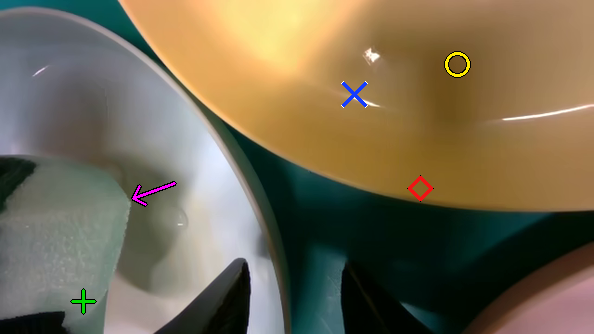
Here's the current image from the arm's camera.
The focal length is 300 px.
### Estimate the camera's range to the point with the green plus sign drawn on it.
about 8 cm

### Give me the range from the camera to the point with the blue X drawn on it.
about 8 cm

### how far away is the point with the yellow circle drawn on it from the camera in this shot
about 7 cm

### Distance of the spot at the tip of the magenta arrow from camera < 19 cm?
yes

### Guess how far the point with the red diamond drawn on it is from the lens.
about 7 cm

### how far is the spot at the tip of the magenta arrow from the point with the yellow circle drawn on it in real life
about 12 cm

